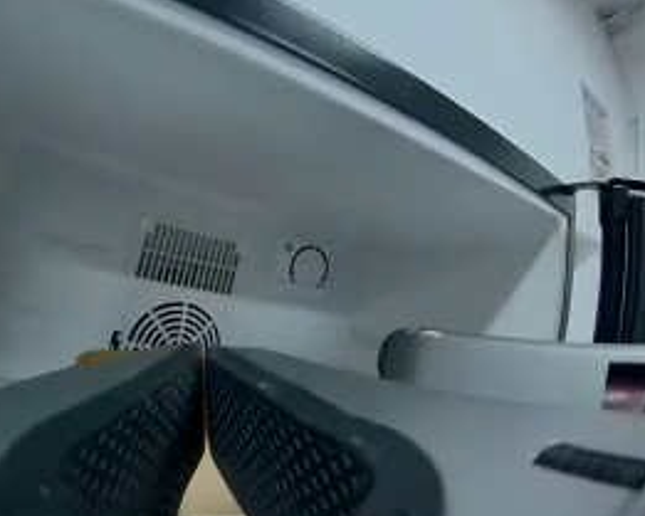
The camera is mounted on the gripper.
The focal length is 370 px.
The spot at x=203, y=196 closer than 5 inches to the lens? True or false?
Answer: false
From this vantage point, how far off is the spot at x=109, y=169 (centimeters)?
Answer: 25 centimeters
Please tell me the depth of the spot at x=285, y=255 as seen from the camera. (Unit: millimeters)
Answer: 365 millimeters
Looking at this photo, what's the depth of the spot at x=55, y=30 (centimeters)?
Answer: 8 centimeters
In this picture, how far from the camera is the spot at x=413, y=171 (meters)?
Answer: 0.18 meters
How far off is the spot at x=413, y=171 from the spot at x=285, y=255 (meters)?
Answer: 0.20 meters
